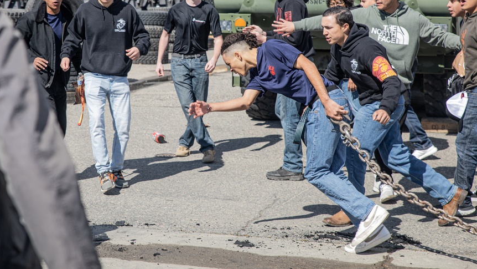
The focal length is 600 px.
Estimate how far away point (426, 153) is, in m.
6.266
